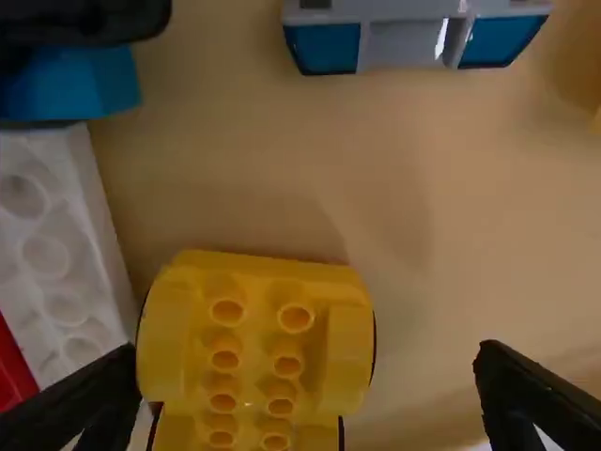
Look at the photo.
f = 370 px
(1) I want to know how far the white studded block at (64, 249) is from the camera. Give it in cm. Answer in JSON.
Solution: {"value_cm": 9.4}
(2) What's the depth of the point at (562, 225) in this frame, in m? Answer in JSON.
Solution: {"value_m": 0.107}
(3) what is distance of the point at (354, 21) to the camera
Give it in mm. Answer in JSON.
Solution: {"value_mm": 68}
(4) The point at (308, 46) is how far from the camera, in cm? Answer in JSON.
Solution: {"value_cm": 7.2}
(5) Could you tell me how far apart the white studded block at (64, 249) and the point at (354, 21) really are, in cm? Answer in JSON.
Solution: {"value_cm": 8.8}
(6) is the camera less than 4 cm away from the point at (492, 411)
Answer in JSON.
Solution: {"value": false}
